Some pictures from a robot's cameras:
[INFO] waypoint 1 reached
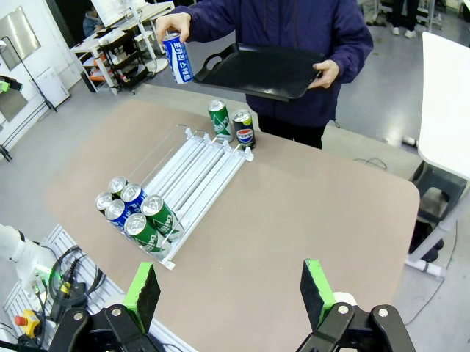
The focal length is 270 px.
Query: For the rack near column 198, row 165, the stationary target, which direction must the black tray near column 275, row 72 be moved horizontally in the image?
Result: left
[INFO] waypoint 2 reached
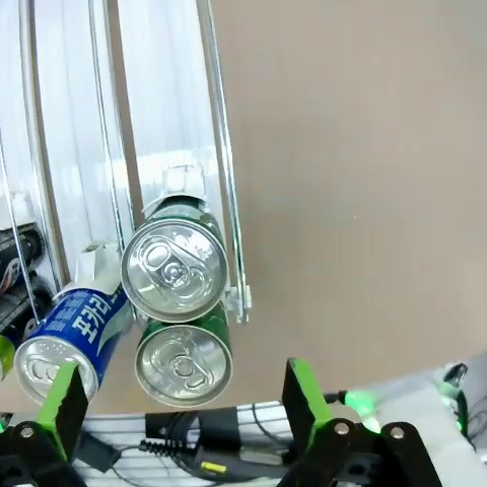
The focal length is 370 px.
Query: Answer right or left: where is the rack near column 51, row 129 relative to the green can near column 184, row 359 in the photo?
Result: left
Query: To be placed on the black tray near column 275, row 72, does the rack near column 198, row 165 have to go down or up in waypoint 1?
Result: up
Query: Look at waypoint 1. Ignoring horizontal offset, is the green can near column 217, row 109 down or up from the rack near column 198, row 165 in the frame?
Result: up
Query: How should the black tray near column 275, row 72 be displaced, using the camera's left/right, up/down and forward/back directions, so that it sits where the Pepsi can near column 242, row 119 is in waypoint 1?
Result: 3.4 inches to the left, then 4.9 inches down, then 1.1 inches forward
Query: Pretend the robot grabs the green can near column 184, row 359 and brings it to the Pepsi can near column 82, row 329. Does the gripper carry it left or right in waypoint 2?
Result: left
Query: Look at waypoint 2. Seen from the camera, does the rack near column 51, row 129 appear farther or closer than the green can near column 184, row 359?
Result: farther
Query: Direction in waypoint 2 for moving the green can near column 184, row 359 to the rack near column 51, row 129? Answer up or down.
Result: up
